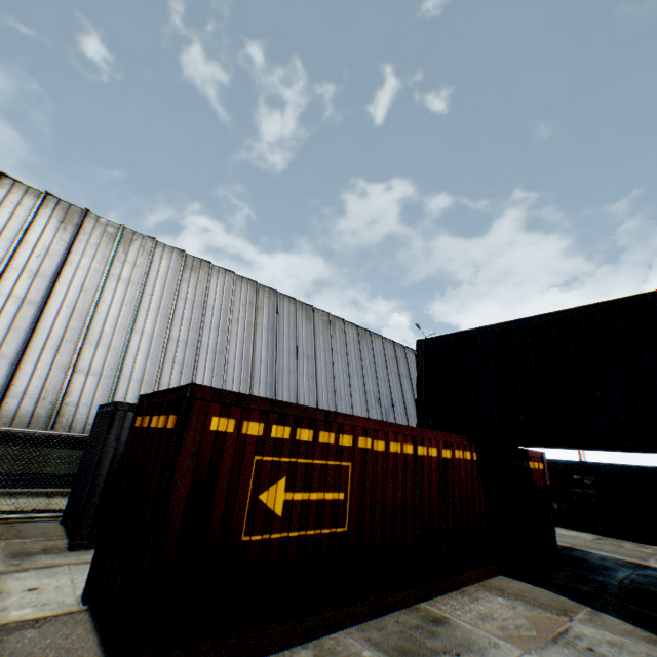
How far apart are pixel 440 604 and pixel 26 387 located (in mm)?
13290

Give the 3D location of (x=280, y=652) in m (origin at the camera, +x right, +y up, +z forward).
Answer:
(-0.59, -4.01, 4.06)

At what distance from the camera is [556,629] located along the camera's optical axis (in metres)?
5.34

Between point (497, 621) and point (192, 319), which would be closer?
point (497, 621)

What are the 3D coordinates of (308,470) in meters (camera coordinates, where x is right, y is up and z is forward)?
(-0.30, -2.16, 4.98)

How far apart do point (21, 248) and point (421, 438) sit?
50.9 feet

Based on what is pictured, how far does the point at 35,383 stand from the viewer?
11.0 m

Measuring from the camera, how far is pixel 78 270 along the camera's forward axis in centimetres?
1339

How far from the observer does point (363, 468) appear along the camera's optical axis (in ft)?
18.8

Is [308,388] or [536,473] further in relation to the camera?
[308,388]

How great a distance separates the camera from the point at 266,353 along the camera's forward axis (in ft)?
59.3

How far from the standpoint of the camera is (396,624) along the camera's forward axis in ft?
16.4

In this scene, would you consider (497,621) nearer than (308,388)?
Yes

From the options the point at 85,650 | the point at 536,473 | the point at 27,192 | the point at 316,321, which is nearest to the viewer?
the point at 85,650

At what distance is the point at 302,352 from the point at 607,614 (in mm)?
15864

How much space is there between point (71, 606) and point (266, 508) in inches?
125

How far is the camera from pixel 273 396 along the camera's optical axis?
56.4 feet

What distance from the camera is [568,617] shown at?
5.84m

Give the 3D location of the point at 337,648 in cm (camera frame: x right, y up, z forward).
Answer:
(11, -414, 426)

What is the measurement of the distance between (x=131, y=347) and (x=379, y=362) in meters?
16.6

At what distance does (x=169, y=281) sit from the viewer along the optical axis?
628 inches

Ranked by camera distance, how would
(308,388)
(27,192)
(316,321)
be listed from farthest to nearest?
(316,321)
(308,388)
(27,192)

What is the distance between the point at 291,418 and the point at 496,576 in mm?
6856
